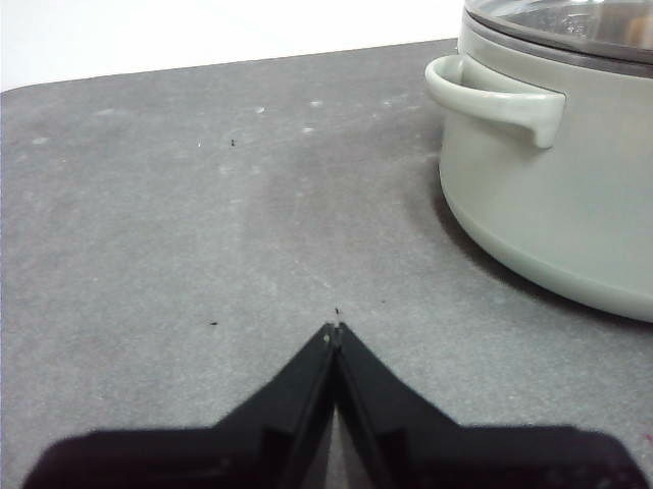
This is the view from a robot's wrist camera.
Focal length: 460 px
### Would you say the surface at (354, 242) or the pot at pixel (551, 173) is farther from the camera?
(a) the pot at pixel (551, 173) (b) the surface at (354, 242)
(b)

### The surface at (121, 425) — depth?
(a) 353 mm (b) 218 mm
(b)

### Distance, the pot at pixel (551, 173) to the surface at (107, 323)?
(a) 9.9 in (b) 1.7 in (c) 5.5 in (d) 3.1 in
(a)

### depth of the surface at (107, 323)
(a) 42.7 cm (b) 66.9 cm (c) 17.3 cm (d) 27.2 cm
(d)

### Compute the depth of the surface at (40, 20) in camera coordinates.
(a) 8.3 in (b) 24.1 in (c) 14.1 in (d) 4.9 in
(b)

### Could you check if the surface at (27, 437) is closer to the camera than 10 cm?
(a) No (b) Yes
(a)

